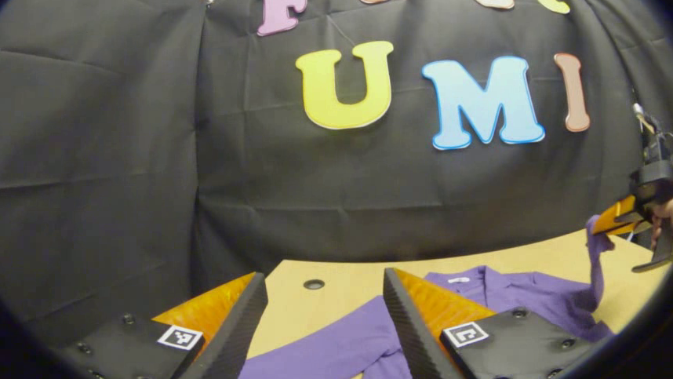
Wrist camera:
- farther from camera: the spot at pixel x=399, y=34 or the spot at pixel x=231, y=119?
- the spot at pixel x=231, y=119
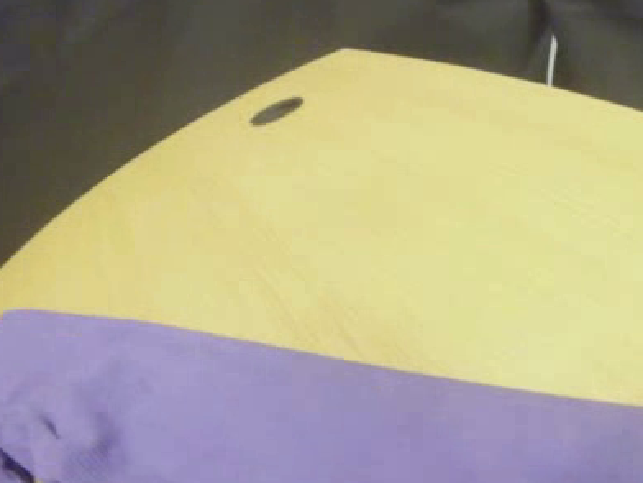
- farther from camera: the worktop @ x=609, y=237 or the spot at pixel x=292, y=179?
- the spot at pixel x=292, y=179
